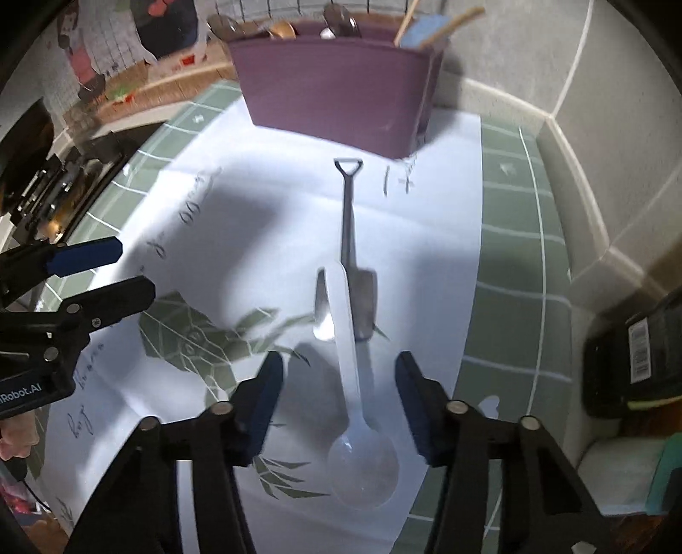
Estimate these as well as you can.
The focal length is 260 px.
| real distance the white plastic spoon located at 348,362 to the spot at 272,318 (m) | 0.052 |
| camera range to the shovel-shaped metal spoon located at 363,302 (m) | 0.149 |
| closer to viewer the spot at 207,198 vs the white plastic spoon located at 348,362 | white plastic spoon located at 348,362 |
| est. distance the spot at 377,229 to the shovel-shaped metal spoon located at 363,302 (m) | 0.053 |
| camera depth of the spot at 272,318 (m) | 0.147 |
